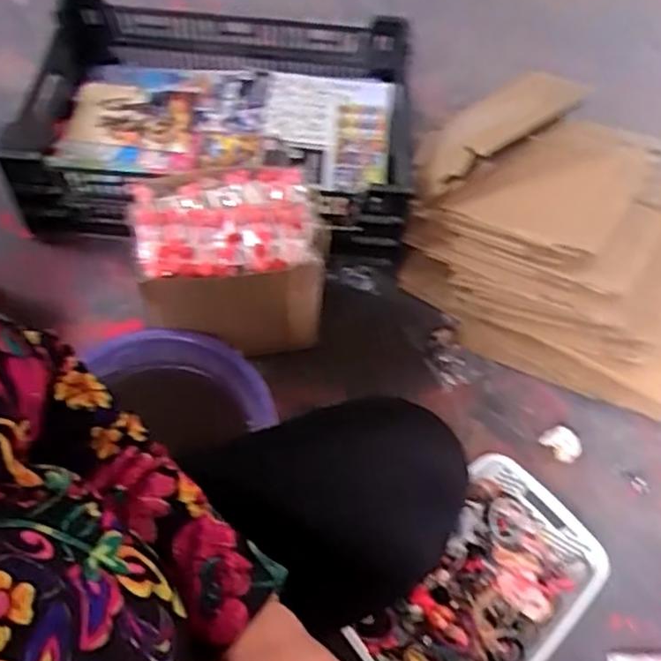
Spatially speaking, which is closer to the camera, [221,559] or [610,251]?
[221,559]

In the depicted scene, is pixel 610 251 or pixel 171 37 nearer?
pixel 610 251

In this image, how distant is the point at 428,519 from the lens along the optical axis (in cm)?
51.4

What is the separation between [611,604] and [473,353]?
14.98 inches

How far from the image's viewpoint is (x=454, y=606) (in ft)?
2.720

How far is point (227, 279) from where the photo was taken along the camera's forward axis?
829mm

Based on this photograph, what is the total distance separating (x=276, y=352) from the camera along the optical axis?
3.347ft

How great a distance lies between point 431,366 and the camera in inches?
39.65

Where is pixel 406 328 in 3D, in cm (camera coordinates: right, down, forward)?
(11.3, -0.3, 101.1)

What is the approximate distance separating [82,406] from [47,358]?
0.116 ft

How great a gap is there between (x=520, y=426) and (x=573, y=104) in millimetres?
460

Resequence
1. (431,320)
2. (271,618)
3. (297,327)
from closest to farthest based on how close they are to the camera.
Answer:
(271,618) < (297,327) < (431,320)

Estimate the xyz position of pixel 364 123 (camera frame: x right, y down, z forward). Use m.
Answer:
(0.059, -0.364, 1.182)

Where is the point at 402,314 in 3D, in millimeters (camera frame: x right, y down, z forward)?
(108, -24, 1009)

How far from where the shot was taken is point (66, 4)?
1294 mm

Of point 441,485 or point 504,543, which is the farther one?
point 504,543

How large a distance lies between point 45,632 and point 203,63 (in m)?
1.272

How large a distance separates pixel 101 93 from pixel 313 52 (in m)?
0.402

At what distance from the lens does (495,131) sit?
3.293 feet

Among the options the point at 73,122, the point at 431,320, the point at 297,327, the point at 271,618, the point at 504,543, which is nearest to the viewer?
the point at 271,618

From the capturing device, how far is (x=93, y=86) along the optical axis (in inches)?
49.53

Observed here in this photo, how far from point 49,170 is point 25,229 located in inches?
5.67

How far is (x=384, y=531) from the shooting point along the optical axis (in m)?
0.516
